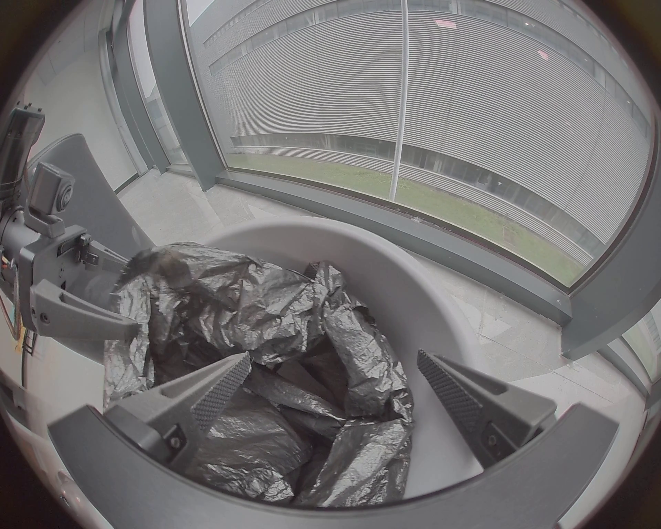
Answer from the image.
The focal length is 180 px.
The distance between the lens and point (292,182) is 22.9 in.
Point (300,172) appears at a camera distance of 22.3 in.
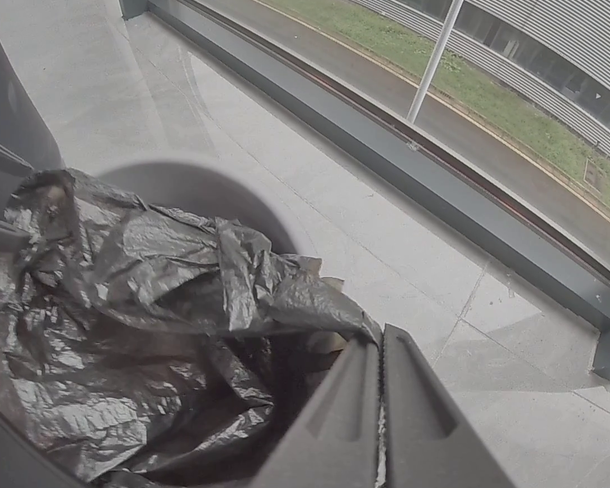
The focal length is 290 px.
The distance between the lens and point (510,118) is 12.7 in.
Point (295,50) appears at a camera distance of 20.9 in.
